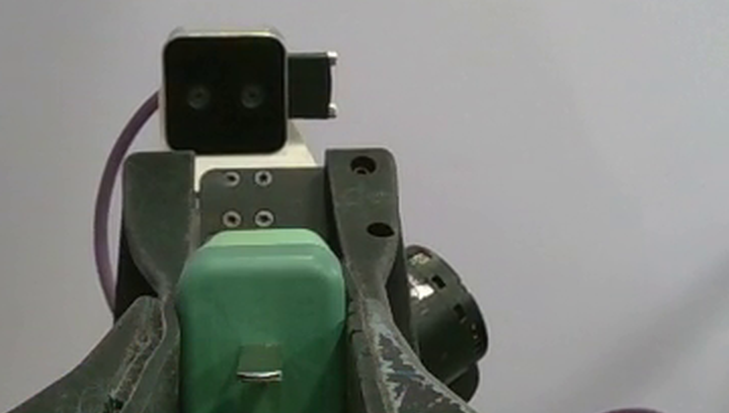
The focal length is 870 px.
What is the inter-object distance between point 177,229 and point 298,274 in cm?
10.5

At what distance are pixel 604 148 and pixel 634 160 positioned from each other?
34mm

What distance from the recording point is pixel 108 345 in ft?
0.378

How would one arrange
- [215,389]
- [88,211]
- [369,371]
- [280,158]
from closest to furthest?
[369,371] → [215,389] → [280,158] → [88,211]

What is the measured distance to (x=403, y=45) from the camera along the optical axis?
0.857 m

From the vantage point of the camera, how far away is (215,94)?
29.2cm

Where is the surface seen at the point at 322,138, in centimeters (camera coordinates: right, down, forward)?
(-4.2, -6.7, 85.2)

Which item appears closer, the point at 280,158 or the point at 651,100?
the point at 280,158

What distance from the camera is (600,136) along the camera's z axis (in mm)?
884

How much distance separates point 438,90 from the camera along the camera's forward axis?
0.861m

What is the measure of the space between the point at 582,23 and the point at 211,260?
0.809 metres

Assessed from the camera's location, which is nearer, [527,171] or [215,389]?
[215,389]

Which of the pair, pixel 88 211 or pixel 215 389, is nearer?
pixel 215 389

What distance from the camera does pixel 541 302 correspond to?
872mm

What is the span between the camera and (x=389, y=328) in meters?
0.127

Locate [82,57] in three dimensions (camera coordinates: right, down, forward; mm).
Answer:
(-272, -143, 817)

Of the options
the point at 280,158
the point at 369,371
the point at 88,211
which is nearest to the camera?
the point at 369,371

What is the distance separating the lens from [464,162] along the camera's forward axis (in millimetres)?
863

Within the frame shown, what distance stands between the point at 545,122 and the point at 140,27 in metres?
0.409

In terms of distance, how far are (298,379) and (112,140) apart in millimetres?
726

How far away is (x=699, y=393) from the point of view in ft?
2.935

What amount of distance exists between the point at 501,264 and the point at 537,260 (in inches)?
1.45

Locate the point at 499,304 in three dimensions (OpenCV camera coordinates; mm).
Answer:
(131, 96, 869)
